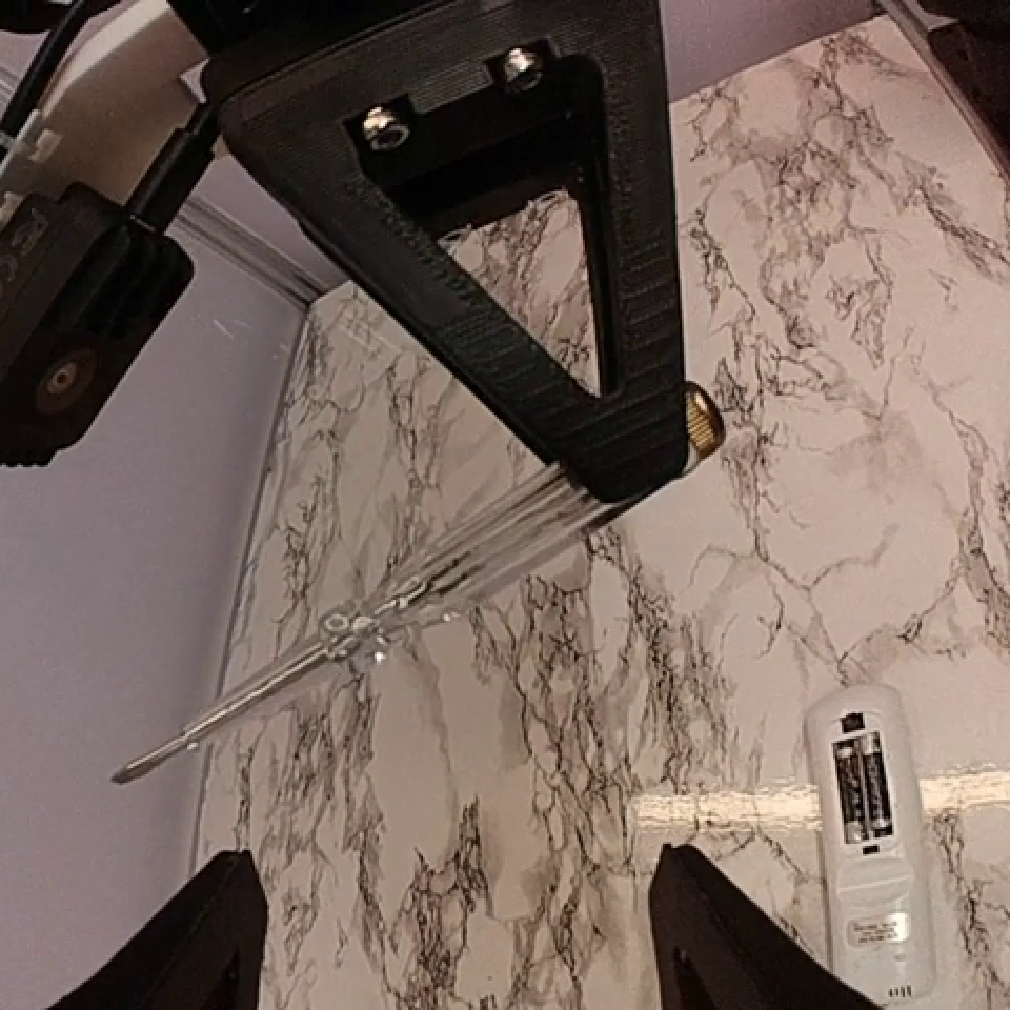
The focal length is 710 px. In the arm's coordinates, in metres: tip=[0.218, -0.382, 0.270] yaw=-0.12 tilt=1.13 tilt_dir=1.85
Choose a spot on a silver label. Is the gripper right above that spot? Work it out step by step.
Silver label: pixel (878, 931)
Going straight down, the gripper lands at: (829, 871)
Gap right in the picture ≈ 0.020 m
Gap up in the picture ≈ -0.030 m
Picture right, in the arm's axes = (cos(yaw), sin(yaw)) = (cos(-0.12), sin(-0.12)) = (0.993, -0.120)
Picture up, in the arm's axes = (-sin(yaw), cos(yaw)) = (0.120, 0.993)
Move = gap right × picture right + gap up × picture up = 0.020 × (0.993, -0.120) + (-0.030) × (0.120, 0.993) = (0.016, -0.032) m
New position = tip + move = (0.218, -0.382) + (0.016, -0.032) = (0.234, -0.414) m
Length of the move = √(0.016² + (-0.032)²) = 0.036 m
Lined up (within 0.02 m)? 0.036 ≥ 0.02, so no
